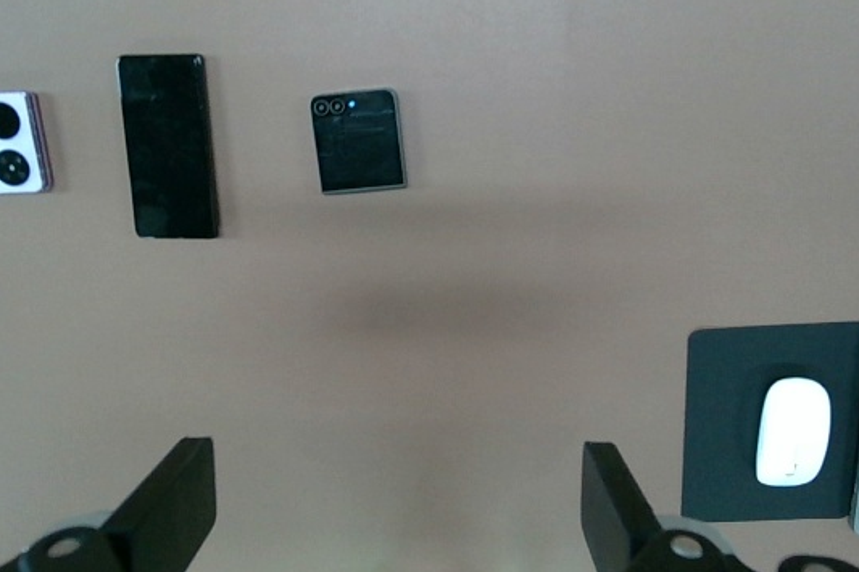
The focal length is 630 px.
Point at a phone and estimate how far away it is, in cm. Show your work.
Position in the image: (165, 103)
Edge pixels: (160, 55), (176, 237)
Size in the image = √((176 − 160)² + (237 − 55)²) = 183 px
True size ≈ 15.4 cm
Depth = focal length × true size ÷ size in the image = 630 × 15.4 ÷ 183 = 53.0 cm
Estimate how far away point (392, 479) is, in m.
0.611
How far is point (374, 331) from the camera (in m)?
0.572
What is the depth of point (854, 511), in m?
0.583
